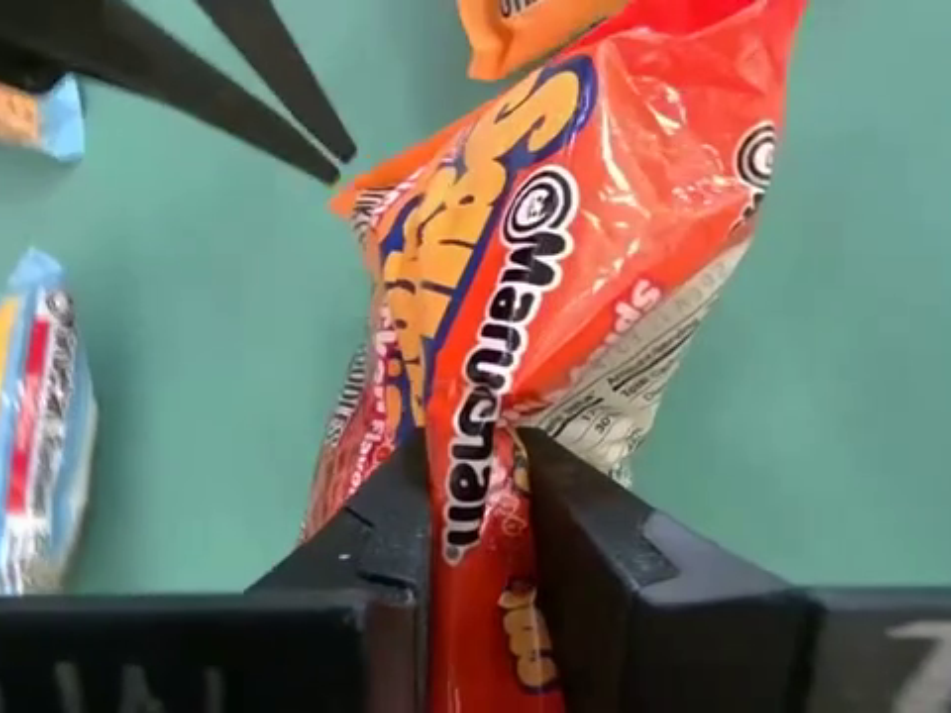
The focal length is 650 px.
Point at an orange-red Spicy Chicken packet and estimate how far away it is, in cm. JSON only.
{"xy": [555, 224], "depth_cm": 9.1}
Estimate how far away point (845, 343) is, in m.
0.141
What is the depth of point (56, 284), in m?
0.221
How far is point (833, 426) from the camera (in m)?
0.140
